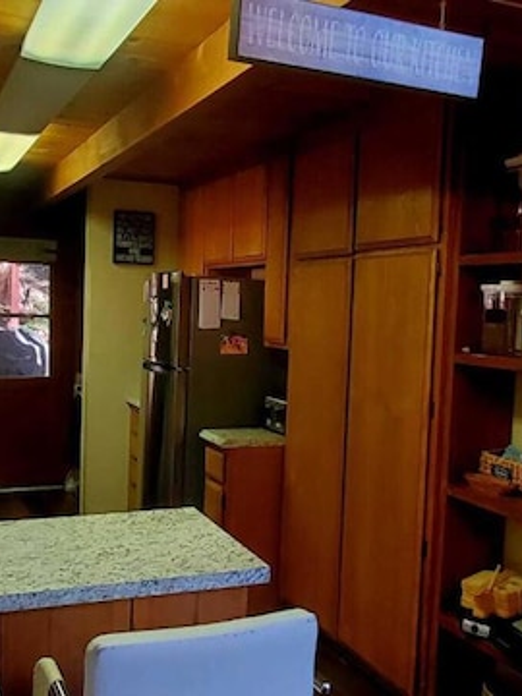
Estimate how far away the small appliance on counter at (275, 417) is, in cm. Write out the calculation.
Endpoints: (276, 396), (274, 432)
True span ≈ 20.0 cm
Apparent span = √((276 - 274)² + (432 - 396)²) = 36 px
Focal length ≈ 790 px
Depth = focal length · true span / apparent span = 790 · 20.0 / 36 = 438.9 cm
